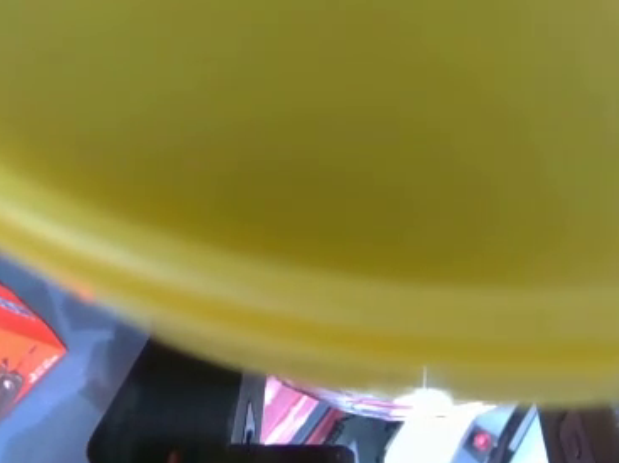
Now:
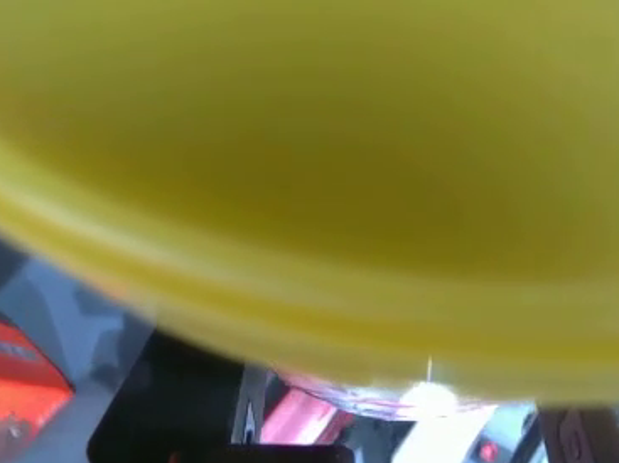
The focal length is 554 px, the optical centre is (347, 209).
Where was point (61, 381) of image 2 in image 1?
[54, 338]
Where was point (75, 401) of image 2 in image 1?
[67, 358]
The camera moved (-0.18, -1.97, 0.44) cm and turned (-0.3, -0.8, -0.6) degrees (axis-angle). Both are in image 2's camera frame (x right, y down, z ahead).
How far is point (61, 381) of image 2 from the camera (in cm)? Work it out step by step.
Same point in image 1: (54, 338)
Lens distortion: small
Corrected for the turn = (54, 338) rotated by (0.3, 0.8, 0.6) degrees = (63, 331)
Parallax in y = 331 - 381 = -50 px
Pixels from centre = 331 - 209 = 122 px
Depth = (focal length * move down - pixels from centre * move ahead) / parallax = (554 * (-1.97) - 122 * 0.44) / (-50) = (-1091.38 - 53.68) / (-50) = -1145.06 / (-50) = 22.9 cm
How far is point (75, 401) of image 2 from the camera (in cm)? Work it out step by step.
Same point in image 1: (67, 358)
Lens distortion: small
Corrected for the turn = (67, 358) rotated by (0.3, 0.8, 0.6) degrees = (76, 351)
Parallax in y = 351 - 401 = -50 px
Pixels from centre = 351 - 209 = 142 px
Depth = (focal length * move down - pixels from centre * move ahead) / parallax = (554 * (-1.97) - 142 * 0.44) / (-50) = (-1091.38 - 62.48) / (-50) = -1153.86 / (-50) = 23.1 cm
